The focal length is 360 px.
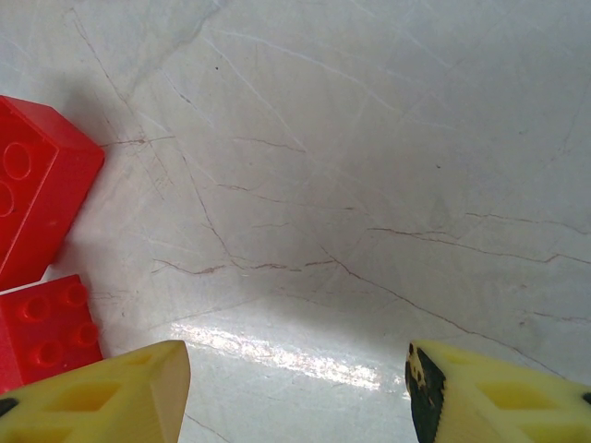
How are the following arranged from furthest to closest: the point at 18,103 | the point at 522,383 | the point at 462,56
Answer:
the point at 18,103, the point at 462,56, the point at 522,383

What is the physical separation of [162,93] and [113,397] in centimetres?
10.2

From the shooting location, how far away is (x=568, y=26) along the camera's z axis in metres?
0.093

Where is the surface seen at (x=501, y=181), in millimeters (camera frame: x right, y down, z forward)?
(59, -12, 101)

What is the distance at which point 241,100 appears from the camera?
0.396 ft

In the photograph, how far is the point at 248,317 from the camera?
12.8 cm

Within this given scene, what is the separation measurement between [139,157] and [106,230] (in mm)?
33

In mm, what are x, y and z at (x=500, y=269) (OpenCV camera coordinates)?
(60, 13, 103)

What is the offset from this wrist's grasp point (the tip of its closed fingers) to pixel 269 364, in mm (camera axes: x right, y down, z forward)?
(-9, 15, 35)

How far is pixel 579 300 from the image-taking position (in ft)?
0.323

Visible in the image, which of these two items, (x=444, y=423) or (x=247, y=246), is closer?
(x=444, y=423)

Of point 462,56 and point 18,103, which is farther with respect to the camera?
point 18,103

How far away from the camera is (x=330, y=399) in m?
0.122

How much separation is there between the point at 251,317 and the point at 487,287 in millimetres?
76

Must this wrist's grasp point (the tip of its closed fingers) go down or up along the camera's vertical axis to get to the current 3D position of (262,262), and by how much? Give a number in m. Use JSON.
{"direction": "up", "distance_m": 0.021}

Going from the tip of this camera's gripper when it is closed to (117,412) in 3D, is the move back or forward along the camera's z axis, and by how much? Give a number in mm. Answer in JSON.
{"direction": "back", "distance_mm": 33}

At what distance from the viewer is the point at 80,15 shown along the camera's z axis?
13.6 cm

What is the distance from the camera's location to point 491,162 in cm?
10.1

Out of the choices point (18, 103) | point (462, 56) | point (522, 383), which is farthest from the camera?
point (18, 103)

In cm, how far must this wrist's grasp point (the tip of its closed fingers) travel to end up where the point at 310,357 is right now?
3.2

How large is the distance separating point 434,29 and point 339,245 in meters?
0.069

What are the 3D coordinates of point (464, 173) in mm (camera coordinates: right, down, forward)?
(50, -14, 104)

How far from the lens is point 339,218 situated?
115 mm

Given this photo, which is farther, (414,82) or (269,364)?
(269,364)

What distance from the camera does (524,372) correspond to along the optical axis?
7.0 cm

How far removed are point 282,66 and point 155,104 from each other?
4.9 centimetres

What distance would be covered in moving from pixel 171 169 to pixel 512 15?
0.114 meters
